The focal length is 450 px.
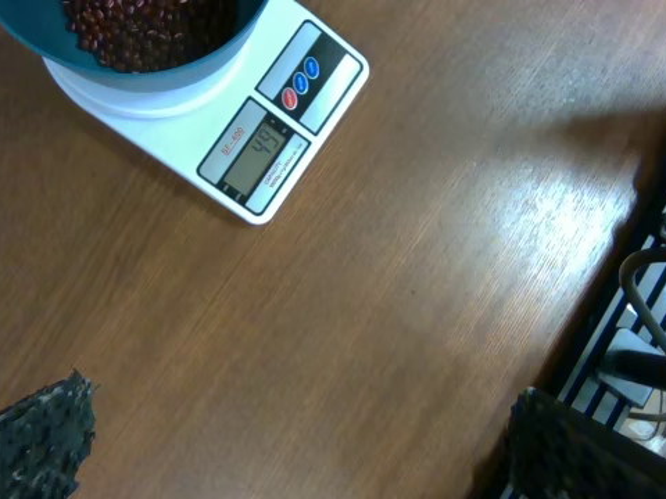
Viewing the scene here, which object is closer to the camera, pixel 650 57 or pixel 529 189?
pixel 529 189

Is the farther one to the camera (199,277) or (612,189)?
(612,189)

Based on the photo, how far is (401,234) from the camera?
0.358 meters

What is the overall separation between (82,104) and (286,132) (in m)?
0.140

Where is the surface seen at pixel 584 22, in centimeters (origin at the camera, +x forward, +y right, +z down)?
(39.9, 21.8, -19.7)

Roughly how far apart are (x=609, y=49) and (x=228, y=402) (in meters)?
0.436

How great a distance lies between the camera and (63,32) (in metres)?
0.272

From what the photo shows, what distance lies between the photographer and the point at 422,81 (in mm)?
368

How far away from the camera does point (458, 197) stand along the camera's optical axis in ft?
1.211

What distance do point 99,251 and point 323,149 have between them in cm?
18.3

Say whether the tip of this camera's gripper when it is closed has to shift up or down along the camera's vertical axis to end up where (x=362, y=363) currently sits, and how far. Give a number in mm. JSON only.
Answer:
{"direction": "down", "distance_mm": 54}

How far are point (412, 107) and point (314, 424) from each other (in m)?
0.260

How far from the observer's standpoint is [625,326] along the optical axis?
37.3 centimetres

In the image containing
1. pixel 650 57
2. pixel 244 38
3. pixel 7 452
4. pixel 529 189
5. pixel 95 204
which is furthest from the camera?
pixel 650 57

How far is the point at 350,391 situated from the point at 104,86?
0.268m

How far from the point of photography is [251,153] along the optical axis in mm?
319

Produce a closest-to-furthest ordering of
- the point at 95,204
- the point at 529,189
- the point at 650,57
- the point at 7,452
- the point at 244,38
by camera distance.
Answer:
the point at 7,452
the point at 244,38
the point at 95,204
the point at 529,189
the point at 650,57

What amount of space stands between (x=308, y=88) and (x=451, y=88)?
0.403ft

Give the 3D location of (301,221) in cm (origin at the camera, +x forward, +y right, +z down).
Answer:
(34.4, -2.4, -2.2)

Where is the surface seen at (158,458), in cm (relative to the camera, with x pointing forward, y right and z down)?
(31.5, -12.5, 15.0)

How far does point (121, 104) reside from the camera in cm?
28.7

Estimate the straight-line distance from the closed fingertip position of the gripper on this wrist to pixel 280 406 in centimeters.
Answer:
25.5

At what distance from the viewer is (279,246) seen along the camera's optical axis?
33.9cm

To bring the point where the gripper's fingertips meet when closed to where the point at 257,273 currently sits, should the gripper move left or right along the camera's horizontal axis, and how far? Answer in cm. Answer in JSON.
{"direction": "left", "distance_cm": 5.1}

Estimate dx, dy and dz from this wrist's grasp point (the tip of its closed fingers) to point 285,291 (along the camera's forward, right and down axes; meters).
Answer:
(0.244, -0.030, -0.002)

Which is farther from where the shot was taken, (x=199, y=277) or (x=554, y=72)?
(x=554, y=72)

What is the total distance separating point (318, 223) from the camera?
346 mm
